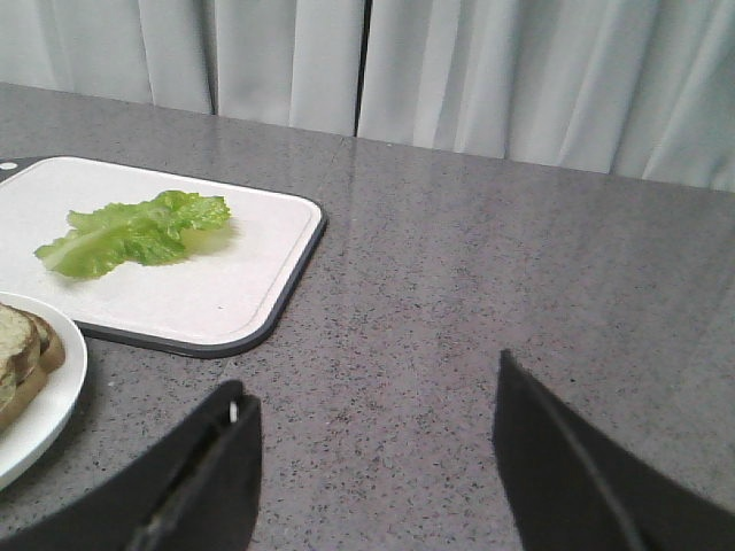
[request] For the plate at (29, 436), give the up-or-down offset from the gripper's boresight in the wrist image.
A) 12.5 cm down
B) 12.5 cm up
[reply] A
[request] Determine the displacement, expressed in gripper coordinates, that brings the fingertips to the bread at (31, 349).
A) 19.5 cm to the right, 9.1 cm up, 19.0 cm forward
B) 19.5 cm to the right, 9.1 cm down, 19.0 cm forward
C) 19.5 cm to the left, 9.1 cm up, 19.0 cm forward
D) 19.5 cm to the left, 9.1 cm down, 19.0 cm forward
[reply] D
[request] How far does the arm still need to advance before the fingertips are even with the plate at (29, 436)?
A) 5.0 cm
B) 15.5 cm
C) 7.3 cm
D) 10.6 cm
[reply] B
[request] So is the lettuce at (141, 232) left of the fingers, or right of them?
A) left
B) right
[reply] A
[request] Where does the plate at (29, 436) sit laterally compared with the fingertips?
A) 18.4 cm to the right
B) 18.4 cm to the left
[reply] B
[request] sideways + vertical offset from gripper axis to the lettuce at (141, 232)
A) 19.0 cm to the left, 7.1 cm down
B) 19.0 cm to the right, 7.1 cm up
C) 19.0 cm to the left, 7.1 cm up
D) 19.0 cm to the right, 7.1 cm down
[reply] A
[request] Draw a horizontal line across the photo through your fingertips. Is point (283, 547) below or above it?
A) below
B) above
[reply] A
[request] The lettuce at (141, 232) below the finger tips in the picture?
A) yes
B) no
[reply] B
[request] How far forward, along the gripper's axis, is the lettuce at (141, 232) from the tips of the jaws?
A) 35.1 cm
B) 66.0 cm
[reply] A
